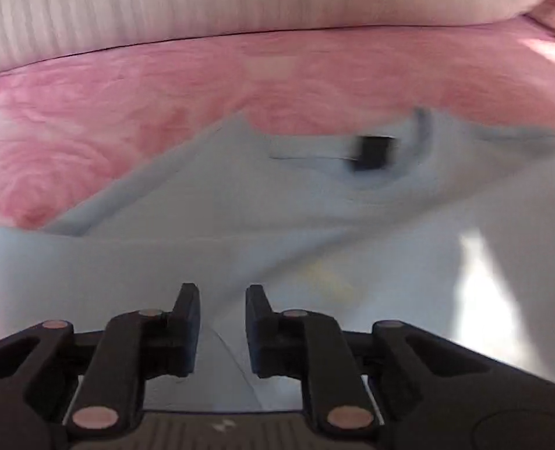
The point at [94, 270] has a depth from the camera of 0.192 m.
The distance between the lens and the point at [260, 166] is 0.269 m.
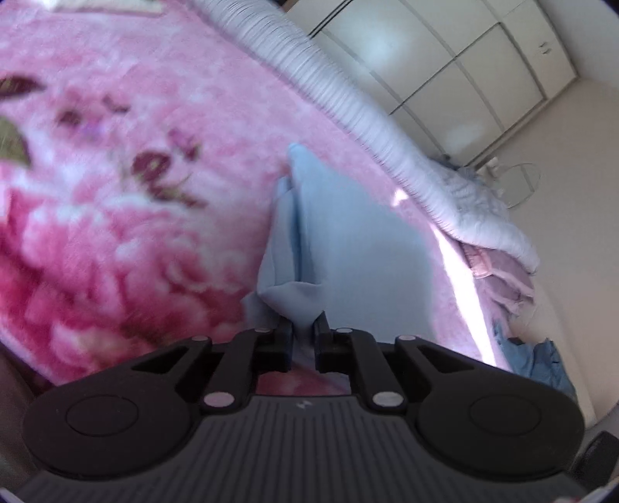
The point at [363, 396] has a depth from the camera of 0.064 m.
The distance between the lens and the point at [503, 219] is 1.052 m.
